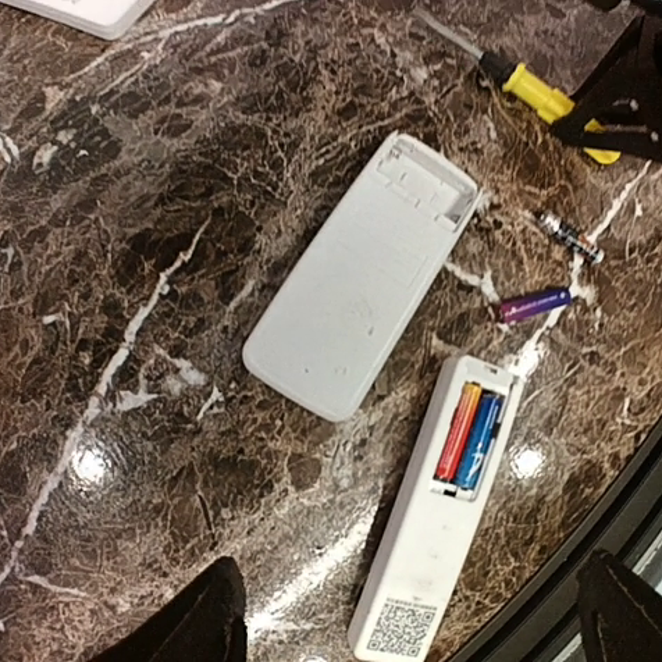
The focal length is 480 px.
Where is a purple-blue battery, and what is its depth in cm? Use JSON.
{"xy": [480, 438], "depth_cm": 20.5}
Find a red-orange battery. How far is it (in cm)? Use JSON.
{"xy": [472, 391], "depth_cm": 20.6}
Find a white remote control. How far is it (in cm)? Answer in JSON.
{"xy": [103, 15], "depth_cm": 17.7}
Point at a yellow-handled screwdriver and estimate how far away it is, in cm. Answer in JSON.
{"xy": [515, 78], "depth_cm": 23.6}
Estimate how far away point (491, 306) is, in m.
0.23
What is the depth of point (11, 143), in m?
0.17
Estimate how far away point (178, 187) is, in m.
0.20
